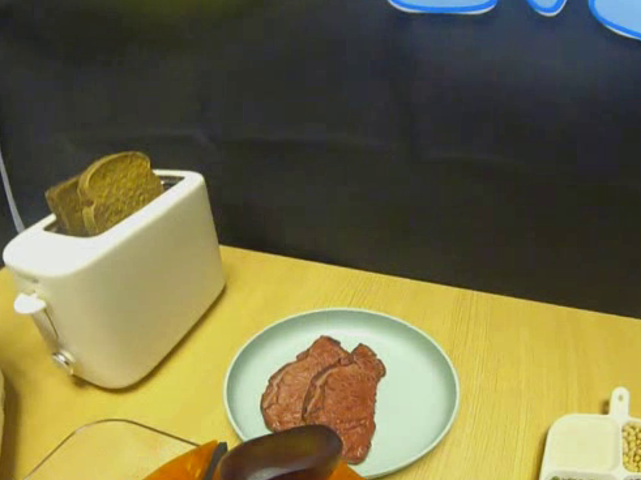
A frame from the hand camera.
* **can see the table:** yes
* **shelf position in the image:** not visible
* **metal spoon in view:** no
